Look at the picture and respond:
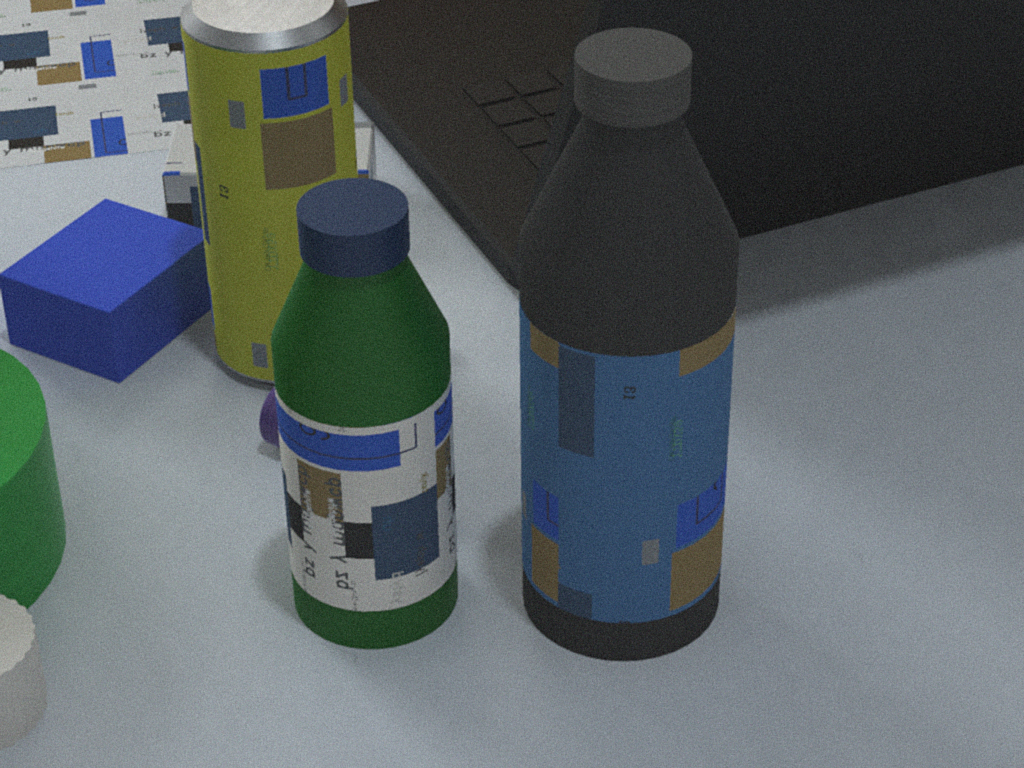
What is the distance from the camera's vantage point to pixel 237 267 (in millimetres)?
730

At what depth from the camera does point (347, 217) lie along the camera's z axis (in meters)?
0.587

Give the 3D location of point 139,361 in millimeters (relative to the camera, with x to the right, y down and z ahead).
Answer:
(-129, -8, 768)

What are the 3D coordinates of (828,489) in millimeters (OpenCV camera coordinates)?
(102, 34, 710)

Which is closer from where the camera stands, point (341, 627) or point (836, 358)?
point (341, 627)

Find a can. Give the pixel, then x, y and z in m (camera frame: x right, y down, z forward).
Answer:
(263, 151), at (-0.079, -0.074, 0.701)

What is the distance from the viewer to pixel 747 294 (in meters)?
0.803

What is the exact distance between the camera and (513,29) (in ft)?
3.119

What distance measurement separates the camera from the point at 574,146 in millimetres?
575

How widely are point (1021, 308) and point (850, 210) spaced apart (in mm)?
87

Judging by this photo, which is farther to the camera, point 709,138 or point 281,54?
point 709,138

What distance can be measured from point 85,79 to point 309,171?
26.8 centimetres

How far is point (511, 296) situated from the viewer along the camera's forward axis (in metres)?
0.803

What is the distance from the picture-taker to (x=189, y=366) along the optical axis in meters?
0.770

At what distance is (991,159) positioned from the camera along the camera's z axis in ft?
2.829

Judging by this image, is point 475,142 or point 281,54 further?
point 475,142

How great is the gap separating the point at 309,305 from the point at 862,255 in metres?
0.295

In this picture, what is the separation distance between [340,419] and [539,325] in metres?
0.061
